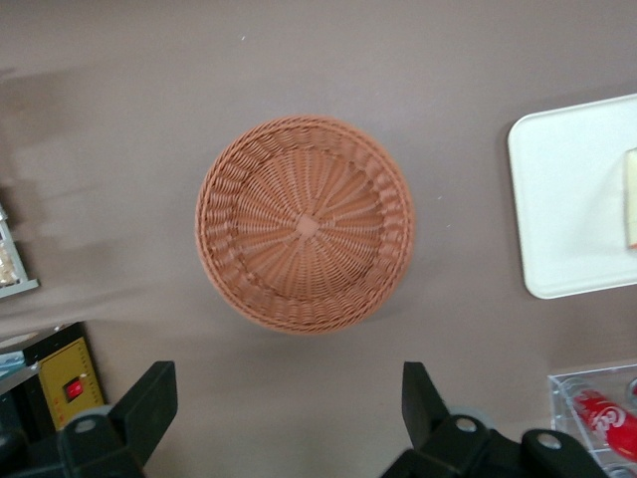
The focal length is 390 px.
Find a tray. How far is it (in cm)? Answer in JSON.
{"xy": [567, 151], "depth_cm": 54.7}
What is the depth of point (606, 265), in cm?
56.6
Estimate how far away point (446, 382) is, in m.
0.60
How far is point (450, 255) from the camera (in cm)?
57.3
